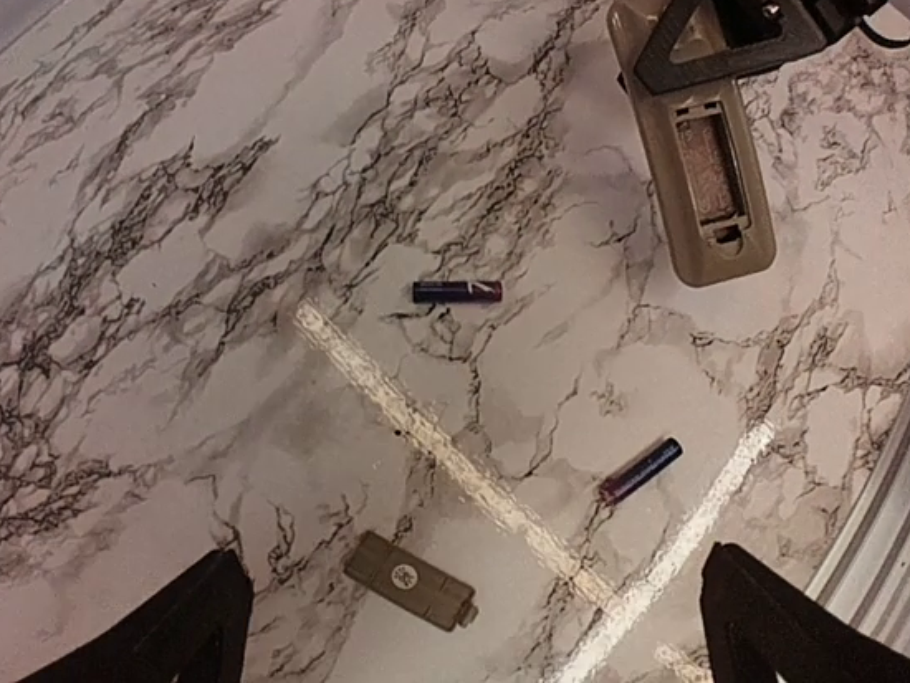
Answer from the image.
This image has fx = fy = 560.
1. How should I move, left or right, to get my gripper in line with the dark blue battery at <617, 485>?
right
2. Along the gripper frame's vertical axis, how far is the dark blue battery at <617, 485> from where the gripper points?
8.9 cm down
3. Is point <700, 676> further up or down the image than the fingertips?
down
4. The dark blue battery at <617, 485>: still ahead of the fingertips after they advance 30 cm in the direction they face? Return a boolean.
false
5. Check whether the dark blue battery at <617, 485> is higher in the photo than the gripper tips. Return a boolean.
true
